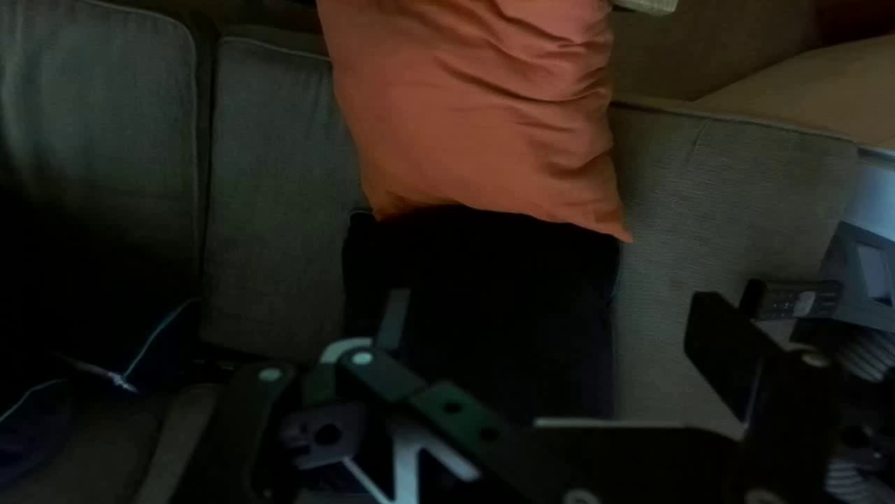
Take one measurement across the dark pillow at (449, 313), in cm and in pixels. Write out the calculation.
Physical size ≈ 38.8 cm
Edges: (344, 308), (612, 321)
Apparent size = √((612 − 344)² + (321 − 308)²) = 268 px
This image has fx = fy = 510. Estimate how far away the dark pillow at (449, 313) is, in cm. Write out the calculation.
Distance from the camera = focal length × physical size ÷ apparent size = 510 × 38.8 ÷ 268 = 73.8 cm
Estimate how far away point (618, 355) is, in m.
0.72
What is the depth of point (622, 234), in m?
0.66
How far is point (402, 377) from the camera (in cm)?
10.6
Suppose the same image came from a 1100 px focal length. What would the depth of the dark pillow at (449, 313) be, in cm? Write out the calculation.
Distance from the camera = focal length × physical size ÷ apparent size = 1100 × 38.8 ÷ 268 = 159.3 cm
